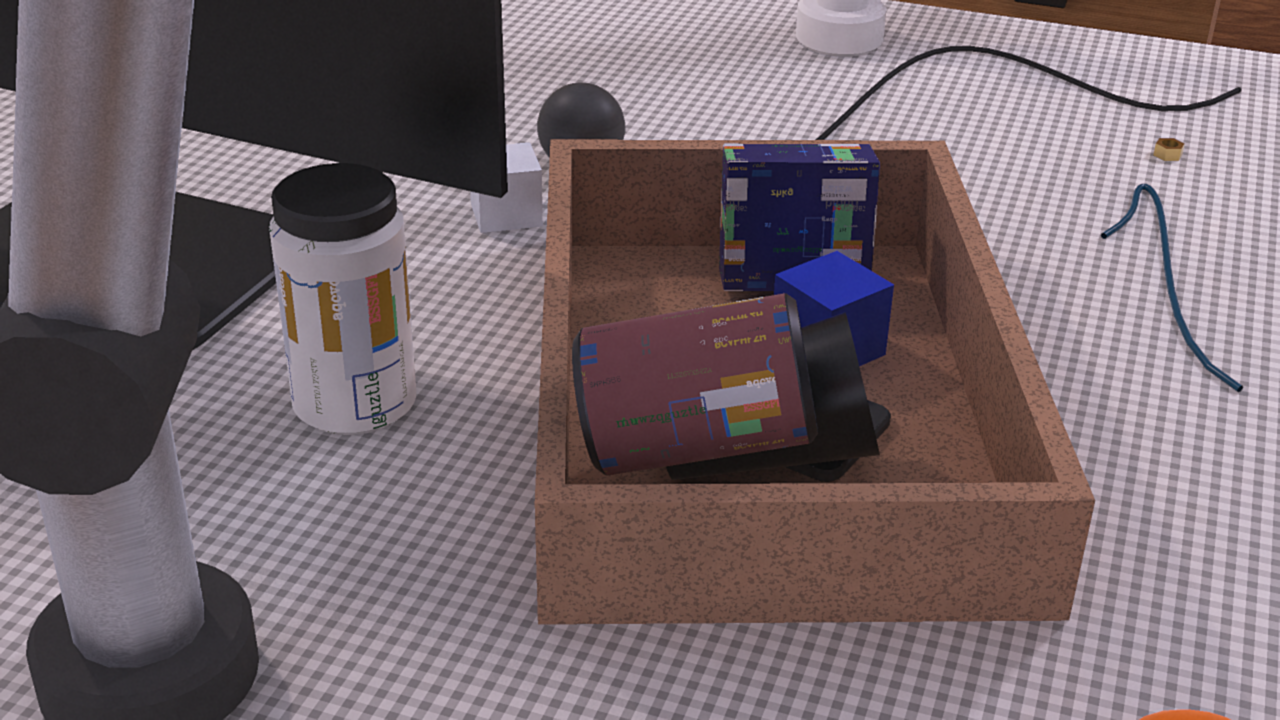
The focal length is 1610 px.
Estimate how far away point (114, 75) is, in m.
0.55
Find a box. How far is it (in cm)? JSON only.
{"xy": [794, 208], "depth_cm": 100.7}
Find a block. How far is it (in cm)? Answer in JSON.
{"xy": [518, 198], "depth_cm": 109.8}
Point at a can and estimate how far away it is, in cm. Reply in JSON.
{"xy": [693, 385], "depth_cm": 75.7}
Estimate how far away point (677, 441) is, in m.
0.77
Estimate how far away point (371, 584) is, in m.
0.81
